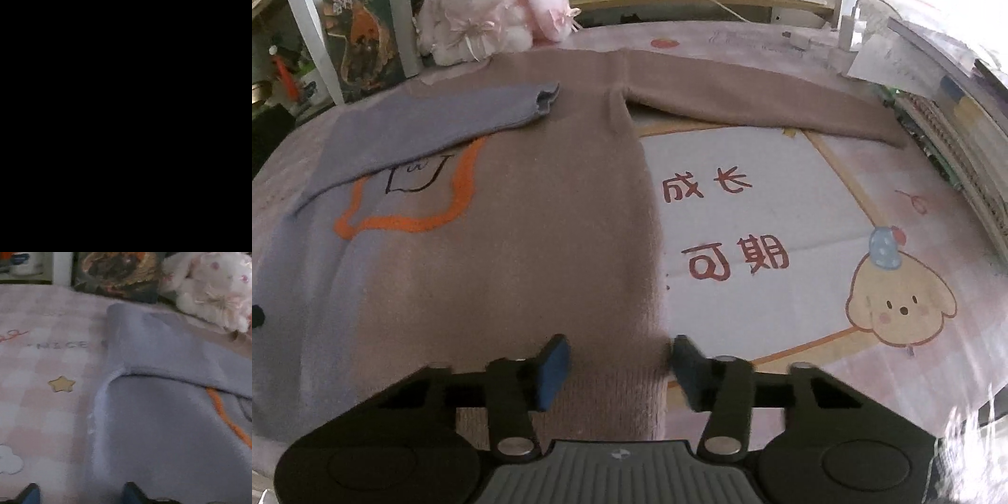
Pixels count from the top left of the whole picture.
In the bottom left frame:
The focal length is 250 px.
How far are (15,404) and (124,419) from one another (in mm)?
99

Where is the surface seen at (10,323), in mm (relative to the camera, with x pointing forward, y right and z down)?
(333, -163, -85)

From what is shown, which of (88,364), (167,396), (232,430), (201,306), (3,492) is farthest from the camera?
(201,306)

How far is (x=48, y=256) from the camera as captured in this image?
52.3 centimetres

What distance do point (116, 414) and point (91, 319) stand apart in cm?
21.0

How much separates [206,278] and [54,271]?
30.5 centimetres

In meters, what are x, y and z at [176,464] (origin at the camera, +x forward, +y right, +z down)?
(0.182, 0.040, 0.064)

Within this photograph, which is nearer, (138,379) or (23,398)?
(23,398)

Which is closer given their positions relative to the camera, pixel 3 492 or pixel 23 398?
pixel 3 492

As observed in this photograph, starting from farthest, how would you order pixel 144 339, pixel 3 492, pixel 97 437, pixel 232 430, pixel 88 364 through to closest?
pixel 144 339
pixel 88 364
pixel 232 430
pixel 97 437
pixel 3 492

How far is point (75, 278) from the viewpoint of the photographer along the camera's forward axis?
1.560 feet

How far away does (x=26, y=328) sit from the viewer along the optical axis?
32.6cm

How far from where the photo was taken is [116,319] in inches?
13.45

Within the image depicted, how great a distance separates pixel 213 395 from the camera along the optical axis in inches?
10.42

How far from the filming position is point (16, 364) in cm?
25.6

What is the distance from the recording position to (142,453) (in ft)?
0.61

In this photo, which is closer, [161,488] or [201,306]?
[161,488]

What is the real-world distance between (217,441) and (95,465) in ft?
0.35

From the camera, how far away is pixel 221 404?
25.8 centimetres

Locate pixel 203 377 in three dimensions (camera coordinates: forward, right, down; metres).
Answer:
(0.279, 0.089, -0.003)

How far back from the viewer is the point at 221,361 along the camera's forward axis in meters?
0.32

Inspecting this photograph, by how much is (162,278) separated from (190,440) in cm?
38.3

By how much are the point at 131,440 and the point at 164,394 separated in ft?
0.23
